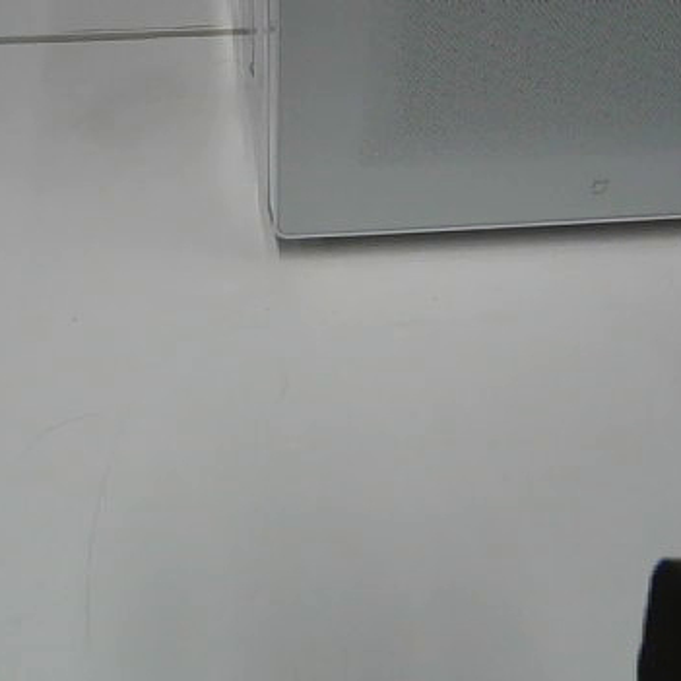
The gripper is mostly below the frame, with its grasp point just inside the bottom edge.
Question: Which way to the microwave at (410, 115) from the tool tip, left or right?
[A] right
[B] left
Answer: [A]

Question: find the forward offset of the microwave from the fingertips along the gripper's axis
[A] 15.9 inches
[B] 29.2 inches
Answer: [A]

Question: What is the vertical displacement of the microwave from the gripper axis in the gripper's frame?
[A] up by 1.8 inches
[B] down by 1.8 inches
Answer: [A]

